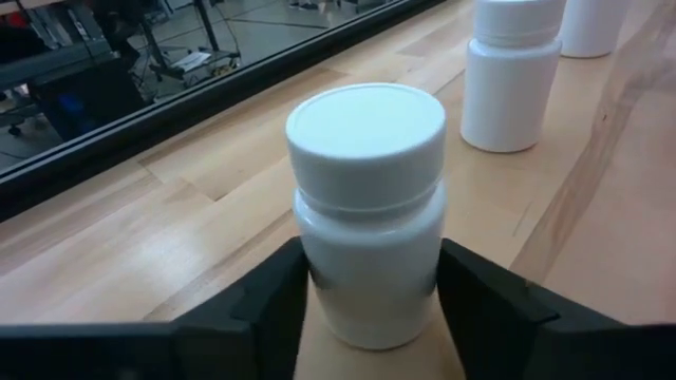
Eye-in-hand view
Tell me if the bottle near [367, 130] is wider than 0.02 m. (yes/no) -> yes
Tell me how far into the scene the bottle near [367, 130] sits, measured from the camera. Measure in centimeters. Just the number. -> 6.8
